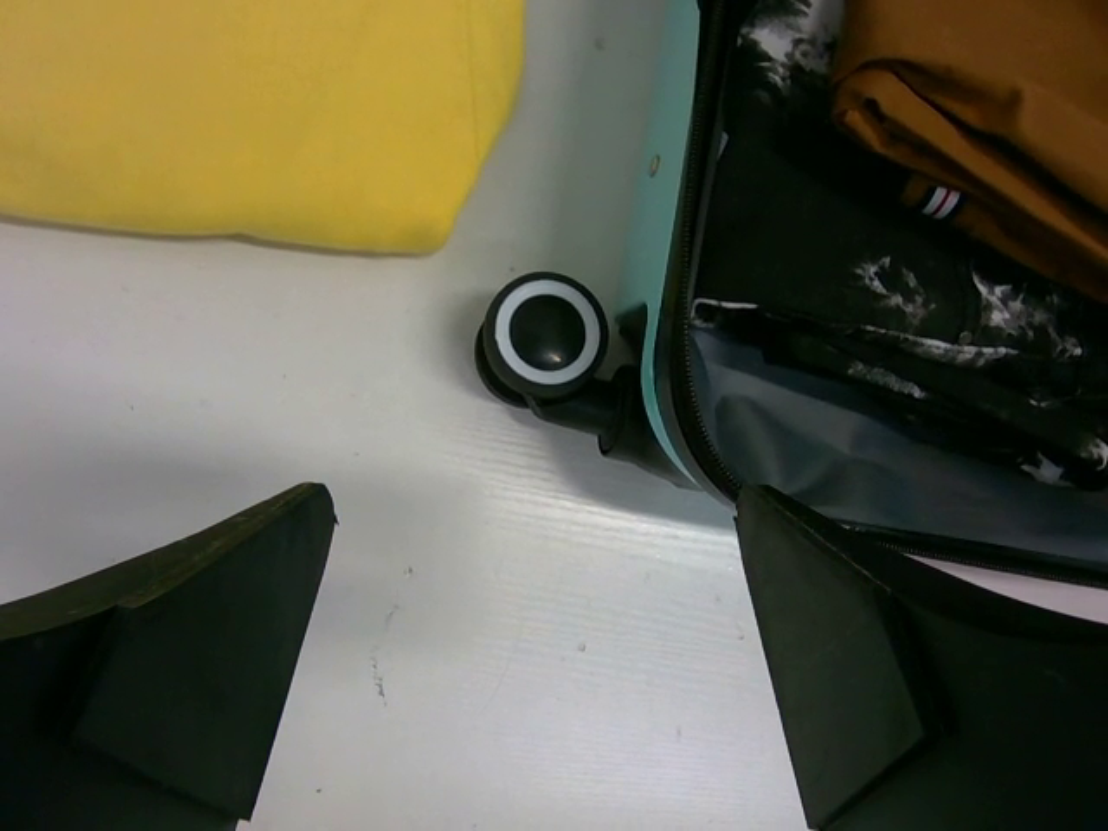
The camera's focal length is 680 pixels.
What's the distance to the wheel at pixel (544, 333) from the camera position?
~285 millimeters.
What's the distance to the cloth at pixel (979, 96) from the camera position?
~258 millimeters.
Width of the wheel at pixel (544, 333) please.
~55 millimeters.
